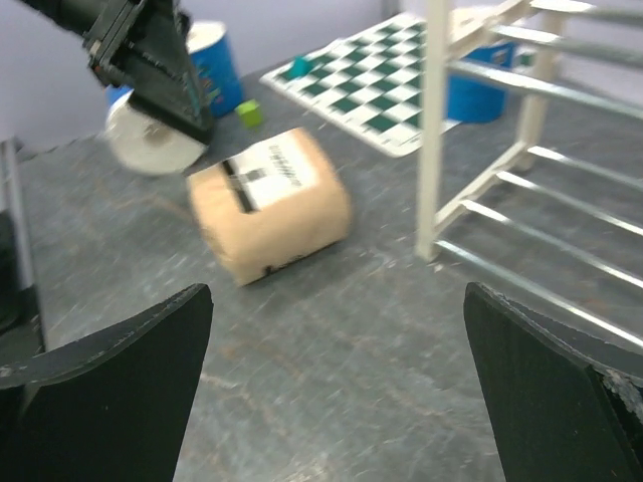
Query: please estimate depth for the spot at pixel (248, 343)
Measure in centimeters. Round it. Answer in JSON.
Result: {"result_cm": 37}
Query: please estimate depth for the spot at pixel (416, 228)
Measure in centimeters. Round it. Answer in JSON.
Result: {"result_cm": 43}
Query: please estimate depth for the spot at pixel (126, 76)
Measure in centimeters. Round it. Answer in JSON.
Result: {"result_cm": 32}
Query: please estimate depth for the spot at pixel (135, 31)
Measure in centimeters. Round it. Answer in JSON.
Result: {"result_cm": 32}
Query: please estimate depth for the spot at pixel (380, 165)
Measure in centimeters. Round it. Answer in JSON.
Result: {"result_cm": 51}
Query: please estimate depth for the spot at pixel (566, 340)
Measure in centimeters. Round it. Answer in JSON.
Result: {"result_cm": 9}
